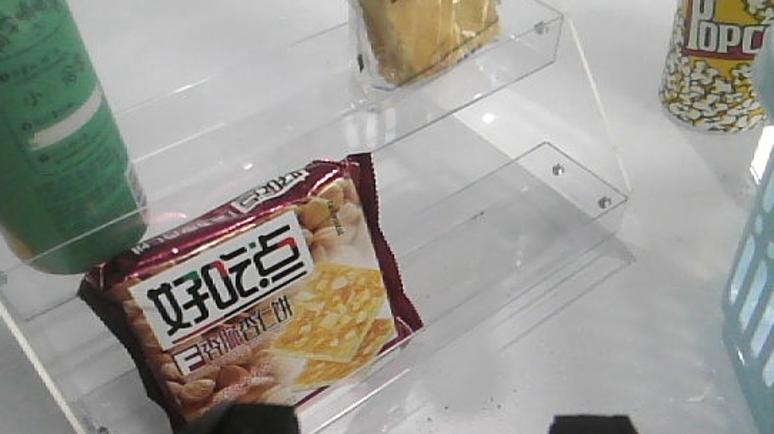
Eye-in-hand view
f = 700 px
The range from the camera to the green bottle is 28.7cm.
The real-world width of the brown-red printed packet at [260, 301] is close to 13.3cm.
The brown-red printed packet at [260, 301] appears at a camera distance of 32.7cm.
